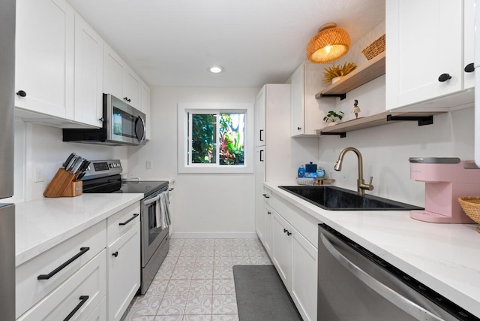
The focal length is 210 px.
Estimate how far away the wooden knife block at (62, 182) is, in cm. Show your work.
Endpoints: (43, 192), (82, 192)
Actual size ≈ 29.5 cm
Size in pixels = 82 − 43 = 39 px
Depth = focal length × actual size / size in pixels = 210 × 29.5 / 39 = 158.8 cm
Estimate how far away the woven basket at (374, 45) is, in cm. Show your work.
Endpoints: (361, 52), (385, 36)
Actual size ≈ 19.3 cm
Size in pixels = √((385 − 361)² + (52 − 36)²) = 29 px
Depth = focal length × actual size / size in pixels = 210 × 19.3 / 29 = 139.8 cm
